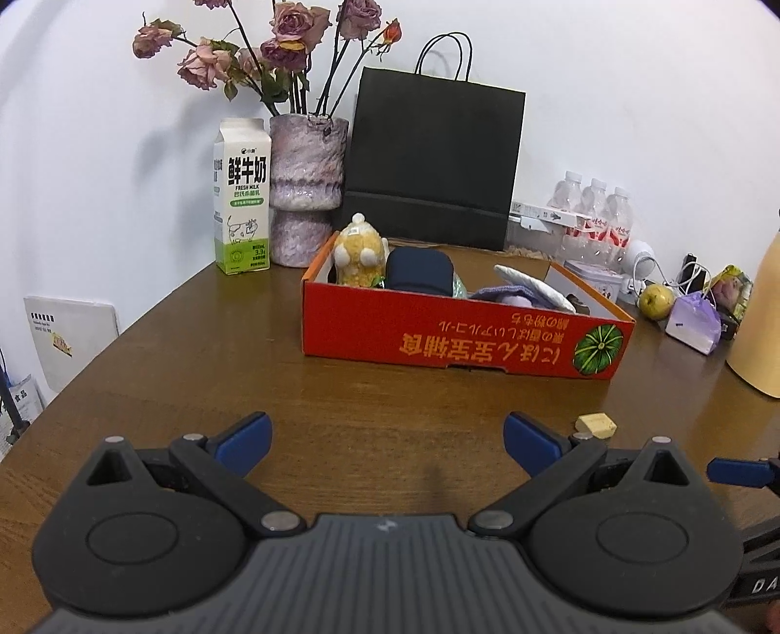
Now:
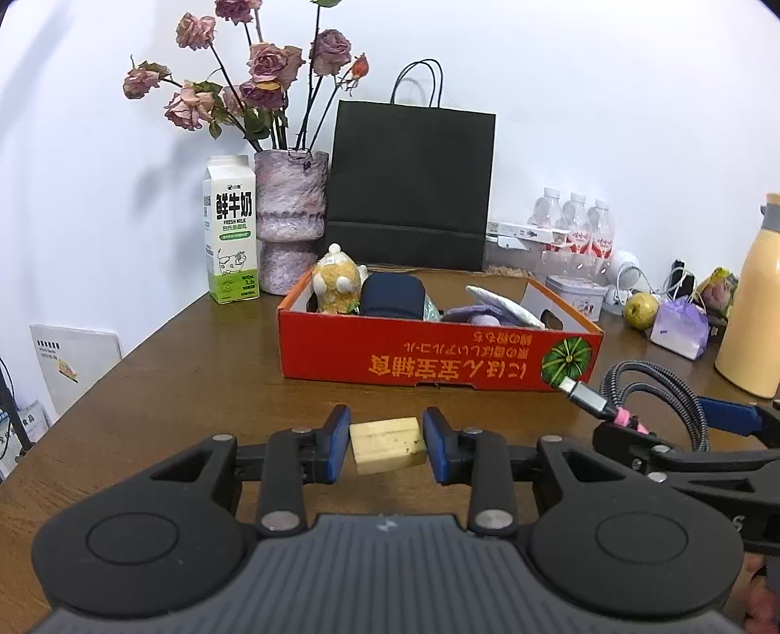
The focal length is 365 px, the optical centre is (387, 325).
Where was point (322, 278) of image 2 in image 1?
[345, 249]
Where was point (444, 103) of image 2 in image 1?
[473, 77]
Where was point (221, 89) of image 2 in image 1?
[237, 50]
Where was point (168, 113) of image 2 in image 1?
[182, 71]
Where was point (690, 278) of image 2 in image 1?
[703, 273]
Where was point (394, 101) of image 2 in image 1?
[419, 72]
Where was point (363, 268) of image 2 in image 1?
[385, 242]
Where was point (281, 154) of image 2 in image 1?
[300, 119]
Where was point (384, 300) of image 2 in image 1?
[412, 275]
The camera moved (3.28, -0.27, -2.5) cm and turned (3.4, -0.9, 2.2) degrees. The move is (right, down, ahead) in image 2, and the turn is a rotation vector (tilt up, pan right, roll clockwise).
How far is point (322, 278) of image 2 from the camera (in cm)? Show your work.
In image 1: (345, 249)
Lens distortion: small
Corrected for the turn = (345, 249) rotated by (-3.4, 0.9, -2.2) degrees = (349, 273)
Disparity in x = 349 - 322 = 27 px
Pixels from centre = 349 - 387 = -38 px
Depth = (focal length * move right - pixels from centre * move ahead) / disparity = (365 * 3.28 - (-38) * (-2.5)) / 27 = (1197.2 - 95) / 27 = 1102.2 / 27 = 40.8 cm
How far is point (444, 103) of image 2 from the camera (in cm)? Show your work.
In image 1: (473, 77)
Lens distortion: too large to triangulate
Estimated depth ~ 57.5 cm
